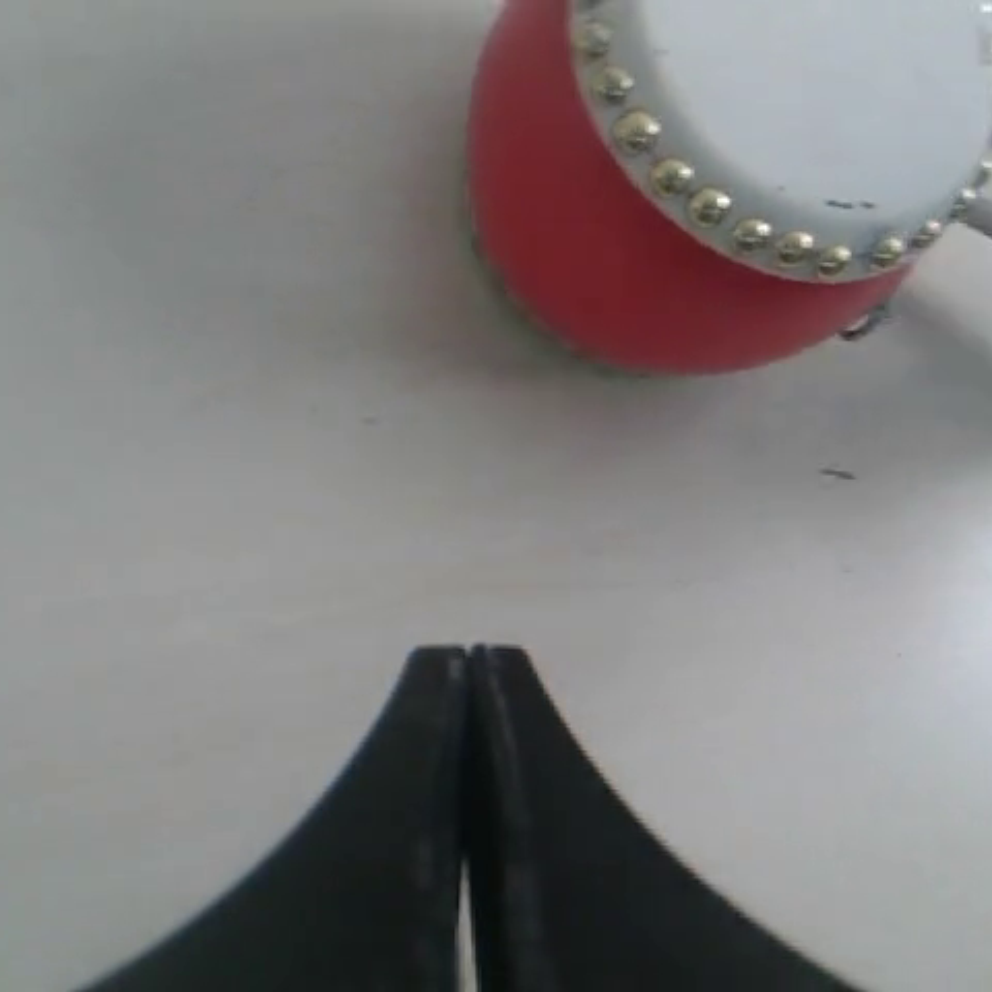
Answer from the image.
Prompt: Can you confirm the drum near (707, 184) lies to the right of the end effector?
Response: Yep.

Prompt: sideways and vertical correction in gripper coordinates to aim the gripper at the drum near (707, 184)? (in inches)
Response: Move the gripper 2.1 in right and 1.8 in up.

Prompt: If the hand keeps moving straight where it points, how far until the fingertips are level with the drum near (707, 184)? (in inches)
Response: Something like 5.4 in.

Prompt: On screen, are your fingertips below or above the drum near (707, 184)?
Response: In the picture, the fingertips are below the drum near (707, 184).

